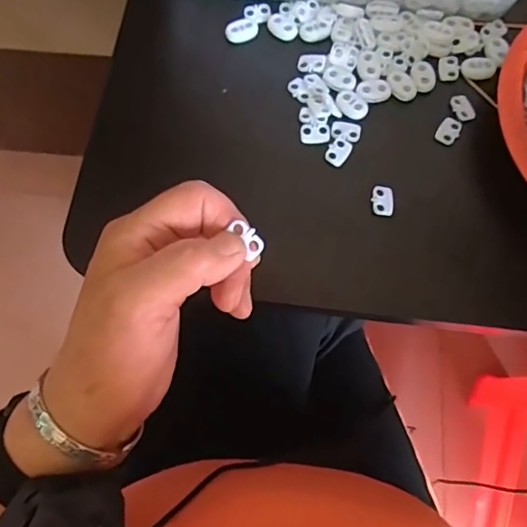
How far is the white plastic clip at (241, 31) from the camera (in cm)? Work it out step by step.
Endpoints: (224, 31), (258, 31)
True size ≈ 2.3 cm
Size in pixels = 258 - 224 = 34 px
Focal length ≈ 520 px
Distance from the camera = focal length × true size / size in pixels = 520 × 2.3 / 34 = 35.2 cm
